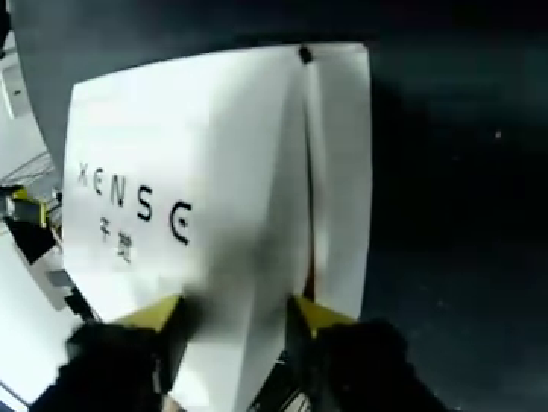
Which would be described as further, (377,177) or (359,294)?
(359,294)

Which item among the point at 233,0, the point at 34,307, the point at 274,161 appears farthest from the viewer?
the point at 34,307

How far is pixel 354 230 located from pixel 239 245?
48mm

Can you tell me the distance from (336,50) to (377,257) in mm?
96

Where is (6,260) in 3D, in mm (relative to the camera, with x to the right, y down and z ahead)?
(-2706, 654, 2391)

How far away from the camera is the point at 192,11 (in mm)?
138

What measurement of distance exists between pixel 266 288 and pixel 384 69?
88 millimetres

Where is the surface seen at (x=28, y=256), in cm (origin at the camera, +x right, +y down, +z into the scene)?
(-150.0, 35.6, 152.4)

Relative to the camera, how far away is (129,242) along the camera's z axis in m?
0.150

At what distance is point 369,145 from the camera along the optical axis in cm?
11.7

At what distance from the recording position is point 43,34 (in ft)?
0.951

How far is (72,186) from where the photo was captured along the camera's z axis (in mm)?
200

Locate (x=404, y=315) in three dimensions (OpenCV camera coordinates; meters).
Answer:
(0.070, 0.058, 0.152)

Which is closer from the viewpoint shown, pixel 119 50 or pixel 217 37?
pixel 217 37

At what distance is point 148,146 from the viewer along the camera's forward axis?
13.4 centimetres

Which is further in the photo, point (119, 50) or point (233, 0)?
point (119, 50)

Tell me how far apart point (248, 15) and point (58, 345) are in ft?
13.902

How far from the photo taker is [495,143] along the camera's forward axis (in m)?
0.088

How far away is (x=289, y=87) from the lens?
89mm

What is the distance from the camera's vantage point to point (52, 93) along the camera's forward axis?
356 millimetres

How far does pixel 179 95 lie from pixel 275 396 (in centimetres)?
164.9

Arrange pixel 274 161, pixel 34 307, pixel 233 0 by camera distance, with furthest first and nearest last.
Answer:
pixel 34 307 > pixel 233 0 > pixel 274 161

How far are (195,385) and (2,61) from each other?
287.7 cm
